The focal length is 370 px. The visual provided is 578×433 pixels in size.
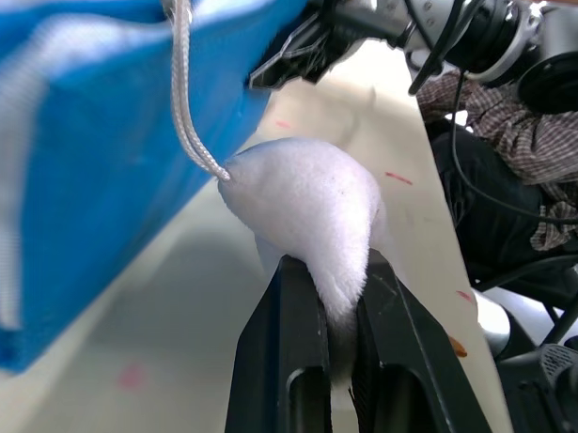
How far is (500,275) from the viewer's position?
0.889 meters

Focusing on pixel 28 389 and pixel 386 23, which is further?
pixel 386 23

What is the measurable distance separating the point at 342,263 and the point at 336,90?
0.336 m

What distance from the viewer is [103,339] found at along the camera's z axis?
4.82 inches

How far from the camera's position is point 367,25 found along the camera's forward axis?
0.199 m

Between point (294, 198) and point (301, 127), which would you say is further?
point (301, 127)

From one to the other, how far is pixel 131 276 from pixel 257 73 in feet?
0.330

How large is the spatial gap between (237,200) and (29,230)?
4.2 centimetres

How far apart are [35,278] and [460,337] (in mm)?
173

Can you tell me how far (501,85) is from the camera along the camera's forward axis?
311 millimetres

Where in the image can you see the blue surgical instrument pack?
(101,132)

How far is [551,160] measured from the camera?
75.4 centimetres

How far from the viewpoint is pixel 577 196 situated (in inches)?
30.74

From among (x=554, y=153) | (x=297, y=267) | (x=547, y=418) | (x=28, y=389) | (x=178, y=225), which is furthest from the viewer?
(x=554, y=153)

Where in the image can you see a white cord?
(182,86)

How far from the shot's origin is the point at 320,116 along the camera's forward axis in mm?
312

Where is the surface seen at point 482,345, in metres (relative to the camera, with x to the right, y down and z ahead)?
(0.094, 0.063, 0.178)

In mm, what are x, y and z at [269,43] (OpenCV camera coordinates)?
(-9, -78, 167)

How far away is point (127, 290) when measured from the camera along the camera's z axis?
5.44 inches
